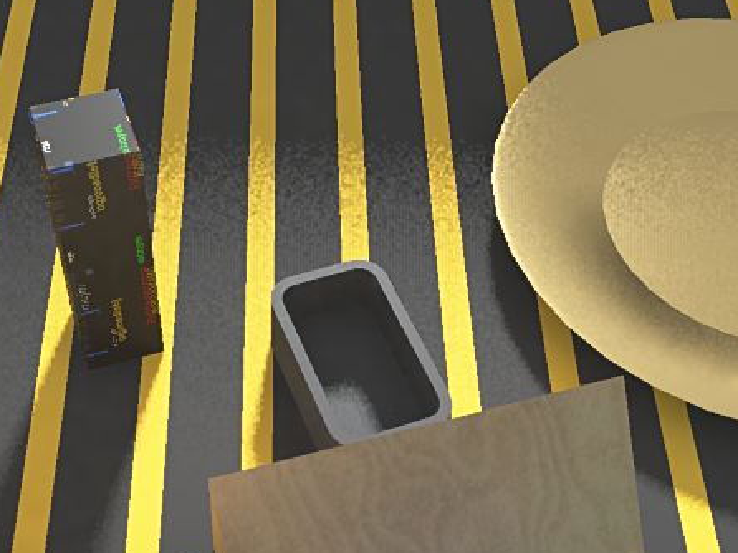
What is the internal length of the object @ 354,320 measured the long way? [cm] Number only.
7.3
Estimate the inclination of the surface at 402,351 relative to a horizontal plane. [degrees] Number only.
89
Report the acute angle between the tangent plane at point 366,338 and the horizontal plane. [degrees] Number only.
0
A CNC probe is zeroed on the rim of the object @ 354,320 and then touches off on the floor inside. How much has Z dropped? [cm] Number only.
2.3
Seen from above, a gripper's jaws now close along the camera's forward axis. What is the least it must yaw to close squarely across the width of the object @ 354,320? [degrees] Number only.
68
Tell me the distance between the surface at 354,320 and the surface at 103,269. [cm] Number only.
10.9
